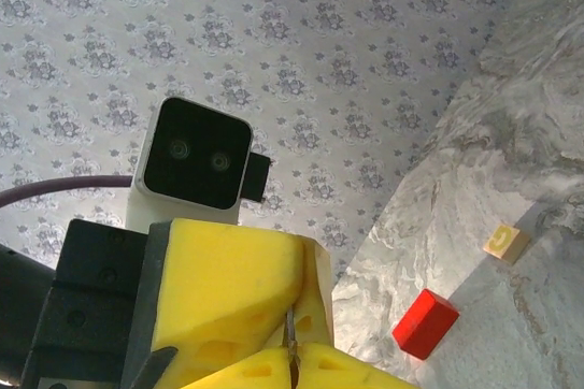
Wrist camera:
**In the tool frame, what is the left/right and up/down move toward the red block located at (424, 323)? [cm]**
right: 12.9 and down: 19.6

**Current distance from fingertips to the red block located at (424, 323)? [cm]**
33.8

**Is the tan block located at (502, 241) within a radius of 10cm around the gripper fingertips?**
nope

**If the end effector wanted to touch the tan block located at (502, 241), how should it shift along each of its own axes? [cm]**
right: 19.3, down: 11.5 and forward: 25.8

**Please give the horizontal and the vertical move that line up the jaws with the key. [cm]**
left: 0.0 and up: 0.5

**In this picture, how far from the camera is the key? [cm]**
9.9

